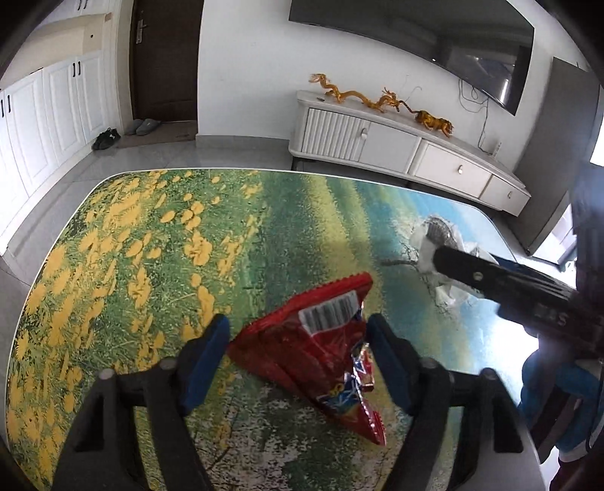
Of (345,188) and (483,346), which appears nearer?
(483,346)

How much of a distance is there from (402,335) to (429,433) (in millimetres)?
111

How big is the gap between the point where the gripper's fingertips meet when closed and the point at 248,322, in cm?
3.3

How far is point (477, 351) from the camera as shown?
0.137 m

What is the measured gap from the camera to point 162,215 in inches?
7.37

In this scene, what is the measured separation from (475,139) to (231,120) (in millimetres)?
1648

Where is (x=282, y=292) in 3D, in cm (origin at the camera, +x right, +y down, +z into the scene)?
(-1.1, 2.6, 15.6)

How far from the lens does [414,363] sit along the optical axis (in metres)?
0.071

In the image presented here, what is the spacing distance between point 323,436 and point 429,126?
1.442 metres

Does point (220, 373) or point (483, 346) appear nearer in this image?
point (220, 373)

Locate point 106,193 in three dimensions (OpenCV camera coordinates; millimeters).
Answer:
(-232, -74, 200)

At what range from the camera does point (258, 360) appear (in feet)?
0.345

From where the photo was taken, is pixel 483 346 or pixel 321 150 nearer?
pixel 483 346

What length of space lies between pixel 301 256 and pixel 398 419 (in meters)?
0.137

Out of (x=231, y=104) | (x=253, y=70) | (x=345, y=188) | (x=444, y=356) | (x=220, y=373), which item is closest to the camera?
(x=220, y=373)

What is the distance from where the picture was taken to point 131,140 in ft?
4.290

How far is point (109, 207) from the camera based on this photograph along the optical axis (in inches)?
7.28

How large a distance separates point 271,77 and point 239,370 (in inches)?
51.24

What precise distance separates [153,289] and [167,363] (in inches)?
3.52

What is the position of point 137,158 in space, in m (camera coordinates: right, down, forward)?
(-1.046, -0.622, 1.131)

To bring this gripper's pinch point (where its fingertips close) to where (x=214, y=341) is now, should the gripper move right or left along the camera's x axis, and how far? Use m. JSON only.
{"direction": "left", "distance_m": 0.036}

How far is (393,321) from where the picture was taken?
15.1cm

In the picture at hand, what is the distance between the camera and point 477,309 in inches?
6.56

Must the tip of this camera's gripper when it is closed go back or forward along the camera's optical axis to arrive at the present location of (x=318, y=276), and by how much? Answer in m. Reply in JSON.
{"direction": "forward", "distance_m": 0.038}

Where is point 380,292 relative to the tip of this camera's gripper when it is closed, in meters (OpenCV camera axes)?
(0.062, -0.006, 0.036)

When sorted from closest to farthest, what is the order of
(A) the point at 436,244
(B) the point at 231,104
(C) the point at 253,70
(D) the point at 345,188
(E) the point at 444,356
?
(E) the point at 444,356 < (A) the point at 436,244 < (D) the point at 345,188 < (C) the point at 253,70 < (B) the point at 231,104

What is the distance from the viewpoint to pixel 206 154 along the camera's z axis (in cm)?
118.0
